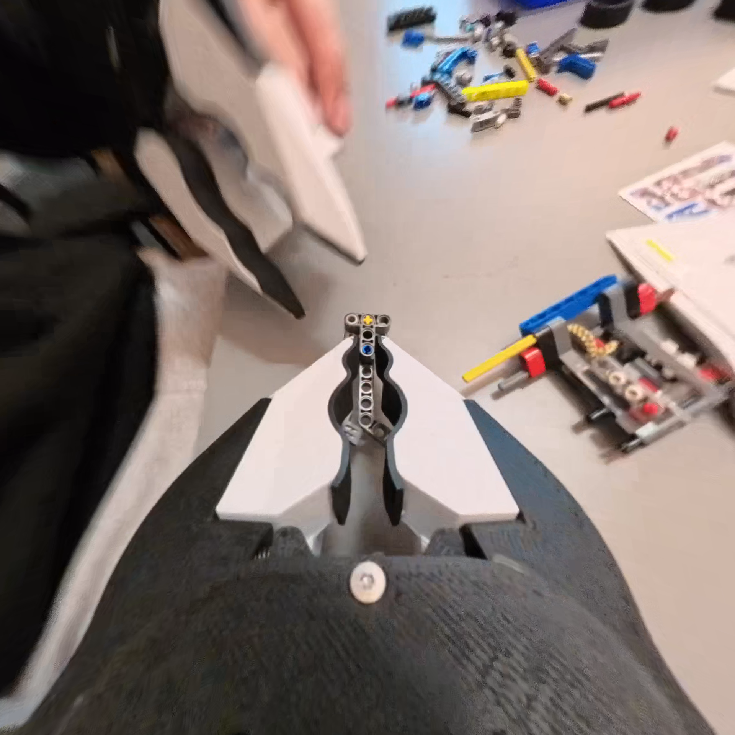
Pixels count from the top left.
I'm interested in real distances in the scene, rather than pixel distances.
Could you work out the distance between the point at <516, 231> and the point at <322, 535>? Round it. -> ~9 inches
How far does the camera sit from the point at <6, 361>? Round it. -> ~7 inches
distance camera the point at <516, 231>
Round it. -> ~8 inches
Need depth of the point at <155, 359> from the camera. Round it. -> ~11 inches
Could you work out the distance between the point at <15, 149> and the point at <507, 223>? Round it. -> ~14 inches
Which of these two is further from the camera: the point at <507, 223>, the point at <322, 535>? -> the point at <507, 223>
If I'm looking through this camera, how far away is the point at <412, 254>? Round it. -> ~8 inches
